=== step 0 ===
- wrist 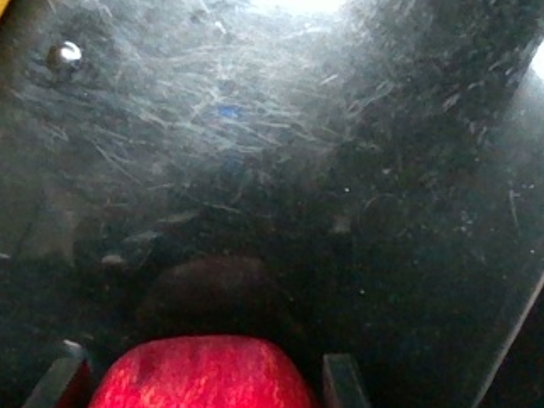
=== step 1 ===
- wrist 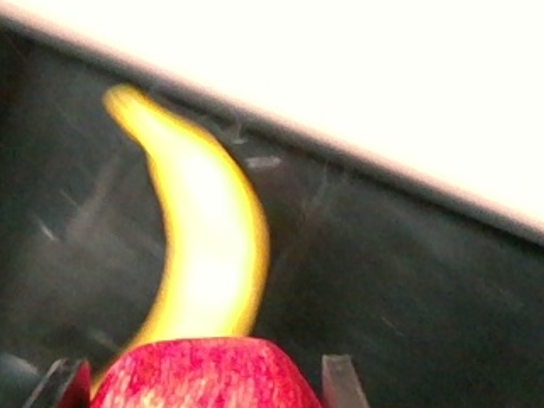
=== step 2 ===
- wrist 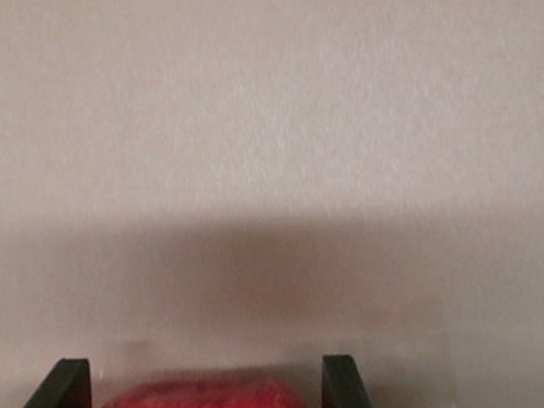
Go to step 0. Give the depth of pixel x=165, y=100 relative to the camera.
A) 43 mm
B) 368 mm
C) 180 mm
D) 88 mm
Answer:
C) 180 mm
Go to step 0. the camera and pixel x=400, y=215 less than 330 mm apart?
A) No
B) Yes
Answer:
B) Yes
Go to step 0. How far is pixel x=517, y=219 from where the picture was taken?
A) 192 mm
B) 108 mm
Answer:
A) 192 mm
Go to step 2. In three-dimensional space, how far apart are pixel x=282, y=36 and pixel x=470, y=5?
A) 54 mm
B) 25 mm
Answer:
A) 54 mm
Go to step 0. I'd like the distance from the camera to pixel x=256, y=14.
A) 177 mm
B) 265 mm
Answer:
A) 177 mm
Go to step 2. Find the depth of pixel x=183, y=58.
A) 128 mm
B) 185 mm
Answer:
B) 185 mm
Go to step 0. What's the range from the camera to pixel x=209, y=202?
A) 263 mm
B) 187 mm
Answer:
B) 187 mm
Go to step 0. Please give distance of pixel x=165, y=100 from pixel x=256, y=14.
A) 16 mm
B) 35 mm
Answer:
B) 35 mm
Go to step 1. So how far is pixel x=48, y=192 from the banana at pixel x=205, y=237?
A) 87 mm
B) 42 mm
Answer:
A) 87 mm
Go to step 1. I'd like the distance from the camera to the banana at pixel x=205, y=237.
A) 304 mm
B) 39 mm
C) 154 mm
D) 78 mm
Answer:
A) 304 mm
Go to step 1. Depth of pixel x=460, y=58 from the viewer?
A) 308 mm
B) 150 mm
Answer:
A) 308 mm
